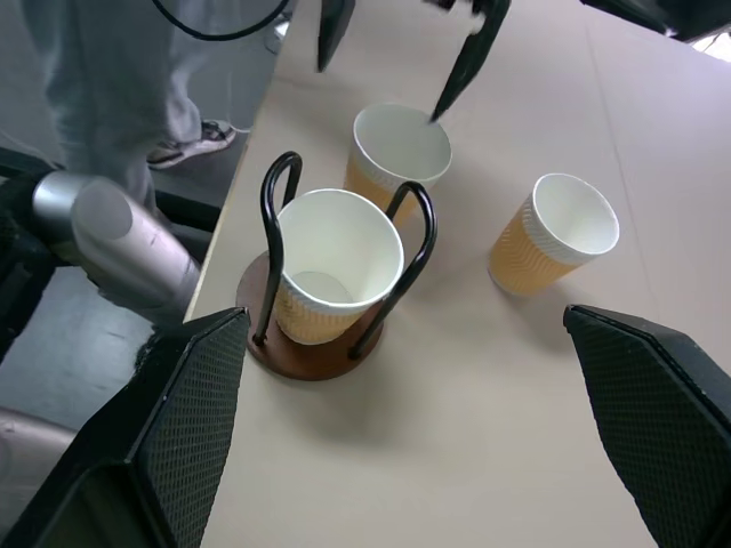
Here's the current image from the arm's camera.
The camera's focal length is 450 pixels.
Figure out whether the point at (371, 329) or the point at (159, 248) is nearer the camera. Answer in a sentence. I'd say the point at (371, 329).
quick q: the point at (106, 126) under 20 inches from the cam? No
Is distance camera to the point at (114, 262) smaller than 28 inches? Yes
